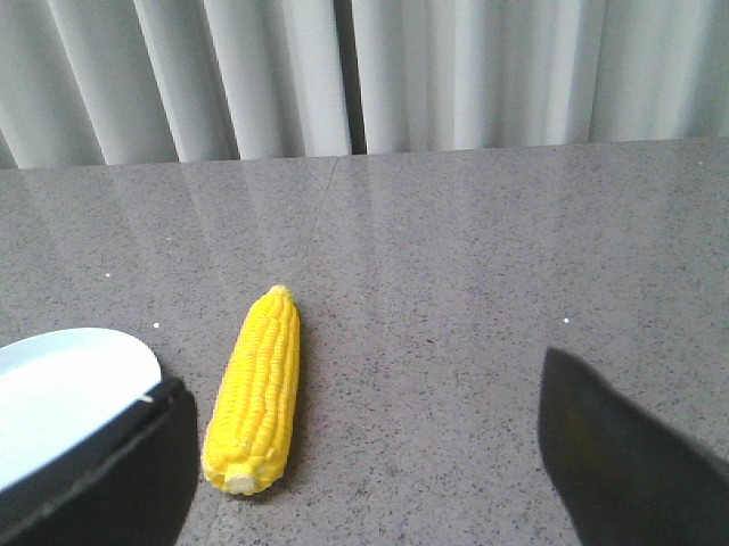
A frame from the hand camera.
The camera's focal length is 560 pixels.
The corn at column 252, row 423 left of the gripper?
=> yep
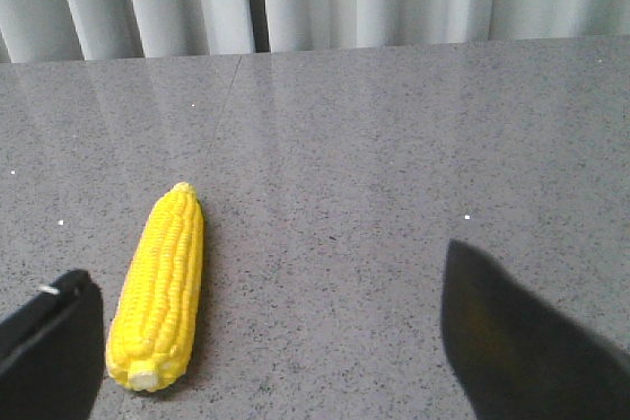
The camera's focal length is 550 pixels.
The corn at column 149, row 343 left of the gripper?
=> yep
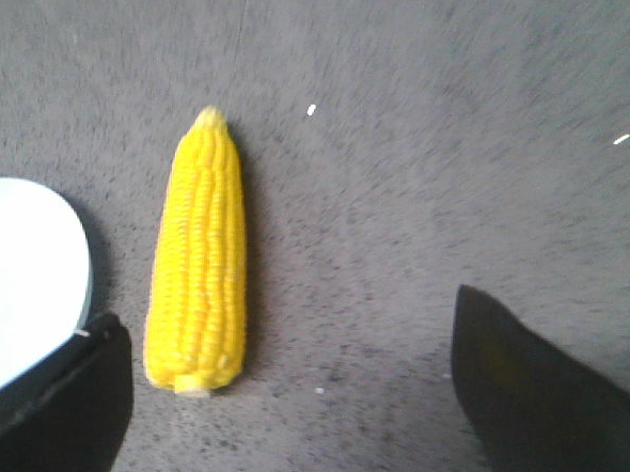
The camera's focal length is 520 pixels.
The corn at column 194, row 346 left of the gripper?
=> yep
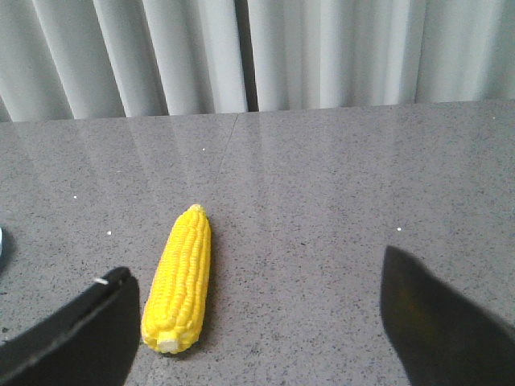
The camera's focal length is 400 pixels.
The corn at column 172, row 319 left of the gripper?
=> yep
